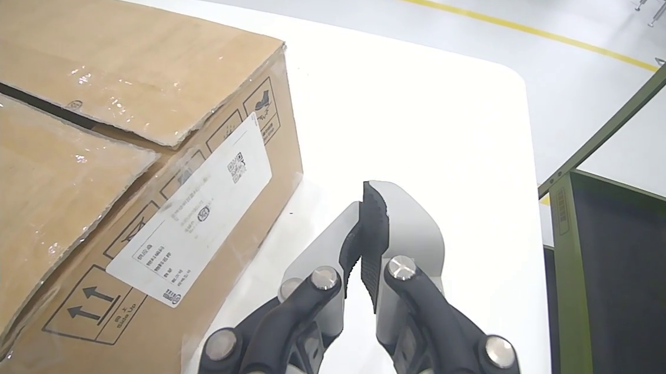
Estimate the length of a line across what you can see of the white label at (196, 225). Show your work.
Physical span ≈ 12.8 cm
Opposite edges: (138, 289), (265, 150)
Apparent span = √((265 − 138)² + (289 − 150)²) = 188 px
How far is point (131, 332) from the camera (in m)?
0.162
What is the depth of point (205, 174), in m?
0.177
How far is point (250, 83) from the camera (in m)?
0.185
